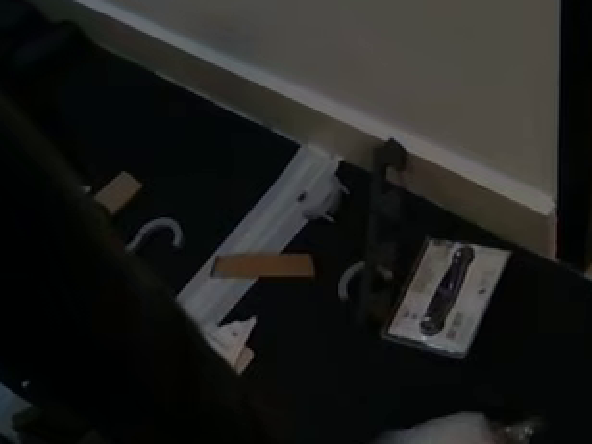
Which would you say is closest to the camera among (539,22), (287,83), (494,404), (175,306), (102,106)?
(175,306)

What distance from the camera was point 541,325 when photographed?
0.631 meters

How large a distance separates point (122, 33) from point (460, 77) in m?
0.456

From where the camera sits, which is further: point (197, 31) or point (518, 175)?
point (197, 31)

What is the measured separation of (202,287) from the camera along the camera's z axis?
74.1cm

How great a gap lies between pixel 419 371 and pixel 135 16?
1.621 ft

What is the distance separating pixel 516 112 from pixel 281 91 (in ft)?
0.855

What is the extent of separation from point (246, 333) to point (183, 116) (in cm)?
28.2

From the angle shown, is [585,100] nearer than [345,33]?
Yes

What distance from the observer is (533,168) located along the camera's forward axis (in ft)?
1.979

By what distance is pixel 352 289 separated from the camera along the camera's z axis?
0.692 meters

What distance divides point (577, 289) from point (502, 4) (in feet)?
0.875

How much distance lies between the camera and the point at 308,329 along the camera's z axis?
2.246ft

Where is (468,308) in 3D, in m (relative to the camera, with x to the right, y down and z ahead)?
(0.143, 0.072, 0.637)

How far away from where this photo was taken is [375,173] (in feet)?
2.232

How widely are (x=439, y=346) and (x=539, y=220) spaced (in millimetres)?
133

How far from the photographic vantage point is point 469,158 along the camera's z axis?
653 millimetres

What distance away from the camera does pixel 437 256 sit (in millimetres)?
674

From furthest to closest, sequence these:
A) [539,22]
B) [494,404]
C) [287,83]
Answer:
1. [287,83]
2. [494,404]
3. [539,22]

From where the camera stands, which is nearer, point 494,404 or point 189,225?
point 494,404

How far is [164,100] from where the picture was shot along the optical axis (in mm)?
882

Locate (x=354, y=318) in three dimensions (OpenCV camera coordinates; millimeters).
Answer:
(52, 85, 677)

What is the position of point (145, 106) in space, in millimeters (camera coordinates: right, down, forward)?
(-165, -125, 885)
